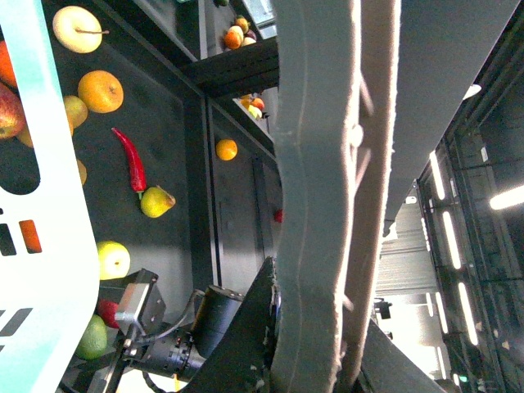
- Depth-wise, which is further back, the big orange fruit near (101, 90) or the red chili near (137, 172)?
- The red chili
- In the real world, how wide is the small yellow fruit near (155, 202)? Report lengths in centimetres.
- 6.9 cm
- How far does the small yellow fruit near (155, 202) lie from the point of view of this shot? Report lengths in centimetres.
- 74.0 cm
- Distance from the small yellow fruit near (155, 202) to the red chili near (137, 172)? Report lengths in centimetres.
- 8.0 cm
